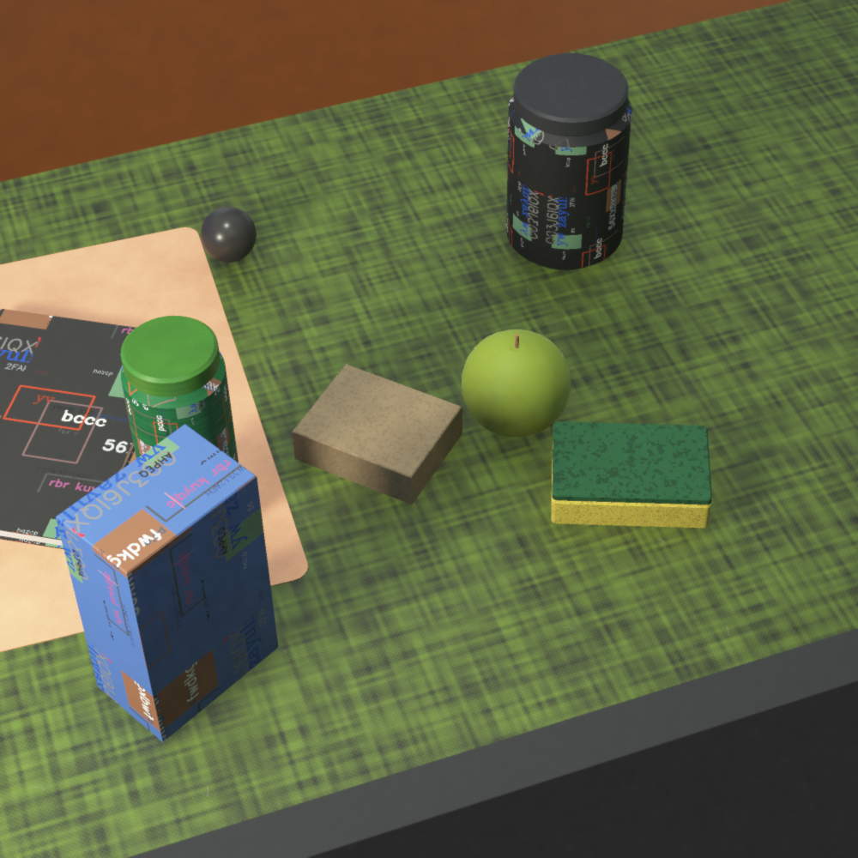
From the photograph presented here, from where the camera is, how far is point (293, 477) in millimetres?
1204

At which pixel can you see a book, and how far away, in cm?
[57,419], 122.9 cm

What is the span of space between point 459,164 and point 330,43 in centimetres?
151.5

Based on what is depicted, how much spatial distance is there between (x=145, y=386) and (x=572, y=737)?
0.50m

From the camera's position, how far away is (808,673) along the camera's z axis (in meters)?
0.64

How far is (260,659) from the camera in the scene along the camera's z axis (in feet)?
3.61

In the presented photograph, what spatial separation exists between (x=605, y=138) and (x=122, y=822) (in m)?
0.55

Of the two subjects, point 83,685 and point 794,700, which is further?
point 83,685

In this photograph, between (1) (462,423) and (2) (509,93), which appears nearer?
(1) (462,423)

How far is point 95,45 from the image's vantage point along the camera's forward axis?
2.88m

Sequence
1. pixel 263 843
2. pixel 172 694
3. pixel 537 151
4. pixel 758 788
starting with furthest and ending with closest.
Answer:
pixel 537 151 > pixel 172 694 > pixel 758 788 > pixel 263 843

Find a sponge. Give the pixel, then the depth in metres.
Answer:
[631,474], 1.161 metres

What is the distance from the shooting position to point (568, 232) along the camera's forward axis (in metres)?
1.30

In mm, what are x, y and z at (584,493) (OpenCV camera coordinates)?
(96, 40, 1151)

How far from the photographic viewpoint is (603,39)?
2.87 metres

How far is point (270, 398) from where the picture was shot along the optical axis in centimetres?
125.3

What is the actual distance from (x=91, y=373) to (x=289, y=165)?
0.862ft

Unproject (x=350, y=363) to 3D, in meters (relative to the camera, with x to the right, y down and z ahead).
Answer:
(-0.054, -0.045, 1.275)

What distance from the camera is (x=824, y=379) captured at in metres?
1.26
